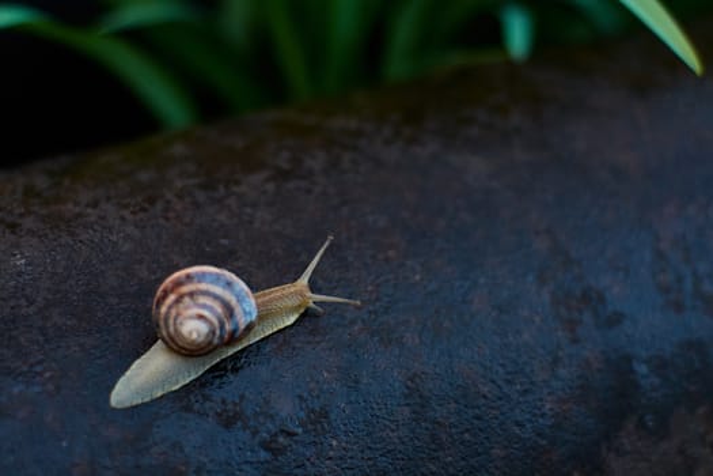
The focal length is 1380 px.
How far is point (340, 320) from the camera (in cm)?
29.0
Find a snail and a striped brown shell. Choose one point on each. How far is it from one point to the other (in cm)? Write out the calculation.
Snail: at (212, 327), depth ≈ 27.7 cm
Striped brown shell: at (203, 309), depth ≈ 27.8 cm
Gap across the image ≈ 0.4 cm
Depth gap = 27.8 - 27.7 = 0.1 cm
Straight-line distance = sqrt(gap across the image^2 + depth gap^2) = sqrt(0.4^2 + 0.1^2) = 0.4 cm
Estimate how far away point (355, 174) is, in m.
0.324
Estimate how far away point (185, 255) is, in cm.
29.8
